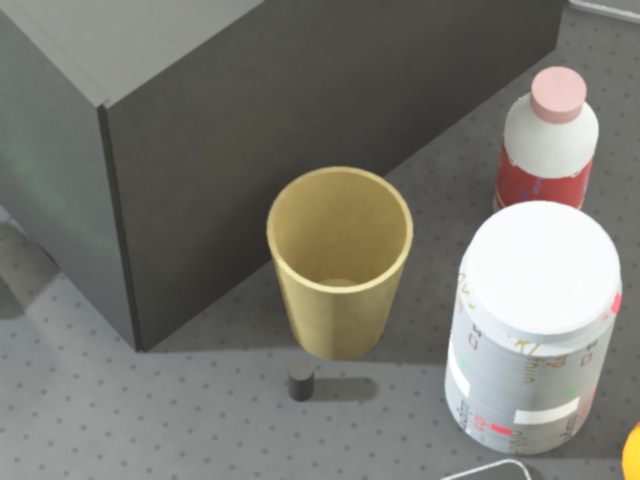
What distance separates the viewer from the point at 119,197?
103.2 centimetres

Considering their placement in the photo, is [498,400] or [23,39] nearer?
[23,39]

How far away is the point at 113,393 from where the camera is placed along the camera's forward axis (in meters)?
1.17

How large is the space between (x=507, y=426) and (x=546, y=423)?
0.02m

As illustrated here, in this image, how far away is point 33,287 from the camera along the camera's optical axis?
1204 mm

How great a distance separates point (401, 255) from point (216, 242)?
0.373 feet

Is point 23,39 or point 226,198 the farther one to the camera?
point 226,198

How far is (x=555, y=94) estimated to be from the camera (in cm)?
112.3

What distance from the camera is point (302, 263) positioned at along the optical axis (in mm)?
1176

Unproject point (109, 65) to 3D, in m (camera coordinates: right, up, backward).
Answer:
(-0.101, 0.083, -0.972)

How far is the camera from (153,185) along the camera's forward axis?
104.5cm

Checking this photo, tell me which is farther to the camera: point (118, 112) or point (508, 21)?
point (508, 21)

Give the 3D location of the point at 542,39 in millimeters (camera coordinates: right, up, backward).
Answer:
(139, 125, -1266)

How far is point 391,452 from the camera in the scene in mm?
1153

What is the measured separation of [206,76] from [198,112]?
0.03 m

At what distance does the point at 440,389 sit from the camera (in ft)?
3.85

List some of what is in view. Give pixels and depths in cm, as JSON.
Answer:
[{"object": "bottle", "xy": [547, 143], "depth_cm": 113.8}, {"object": "cap", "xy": [300, 379], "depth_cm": 114.3}]

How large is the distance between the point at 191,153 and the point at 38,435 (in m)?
0.21
